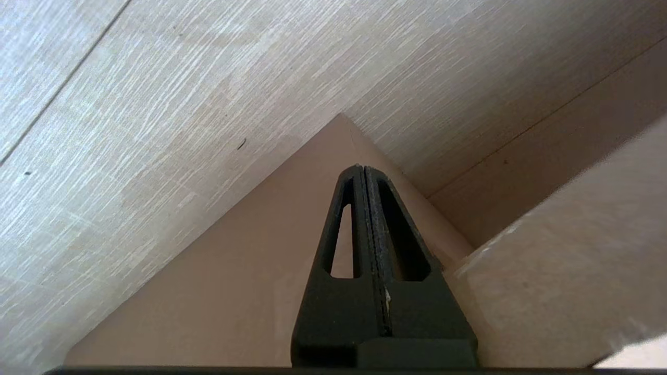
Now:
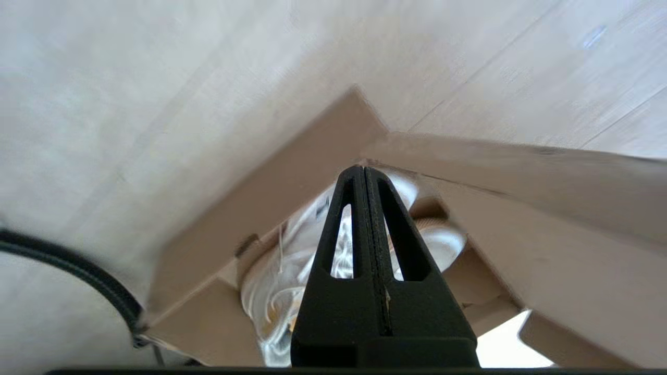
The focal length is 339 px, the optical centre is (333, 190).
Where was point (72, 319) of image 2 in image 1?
out of view
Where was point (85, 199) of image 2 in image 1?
out of view
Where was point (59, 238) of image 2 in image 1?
out of view
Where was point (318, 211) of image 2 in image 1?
hidden
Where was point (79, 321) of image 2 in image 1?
out of view
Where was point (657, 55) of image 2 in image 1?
out of view
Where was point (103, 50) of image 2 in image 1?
out of view
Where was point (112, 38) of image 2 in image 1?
out of view
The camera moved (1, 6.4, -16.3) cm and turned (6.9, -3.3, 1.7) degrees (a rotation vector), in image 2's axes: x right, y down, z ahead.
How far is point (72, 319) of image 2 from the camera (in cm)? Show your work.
In image 1: out of view, so can't triangulate
Depth by eye ≈ 46.0 cm
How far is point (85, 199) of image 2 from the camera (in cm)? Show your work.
In image 1: out of view, so can't triangulate
Depth by eye ≈ 35.9 cm
